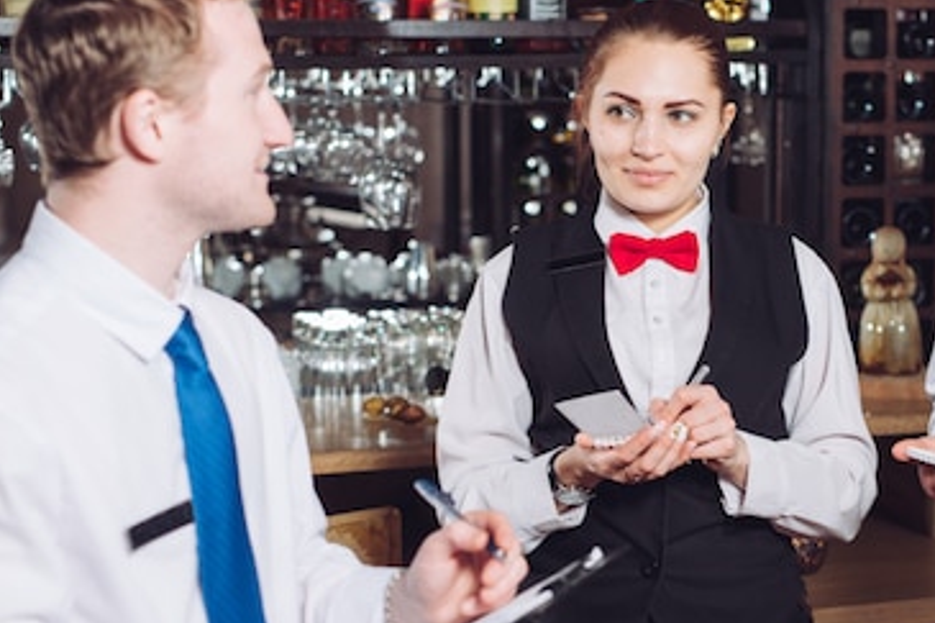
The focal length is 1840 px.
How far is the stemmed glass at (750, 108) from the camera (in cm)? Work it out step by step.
Edge pixels: (749, 62), (749, 167)
Actual span ≈ 24.2 cm
Span in the image = 167 - 62 = 105 px
Depth = focal length * actual span / span in the image = 1840 * 24.2 / 105 = 424.1 cm
